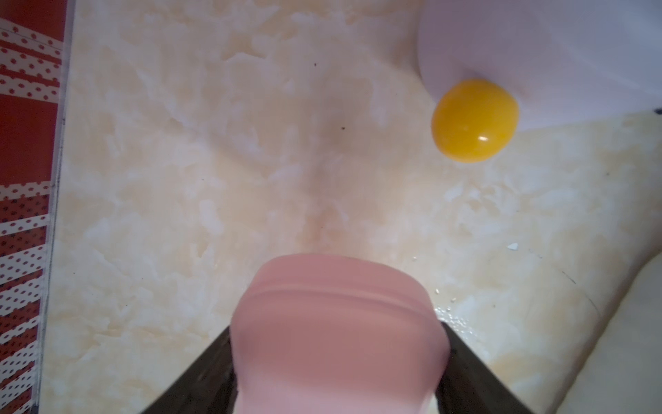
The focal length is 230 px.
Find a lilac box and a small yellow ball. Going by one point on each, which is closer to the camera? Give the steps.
Lilac box: at (537, 53), depth ≈ 6.4 cm
Small yellow ball: at (474, 120), depth ≈ 8.7 cm
Comparison: 6.4 < 8.7
Closer: lilac box
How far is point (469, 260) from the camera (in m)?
0.168
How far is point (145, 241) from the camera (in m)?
0.173
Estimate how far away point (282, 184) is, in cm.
16.2
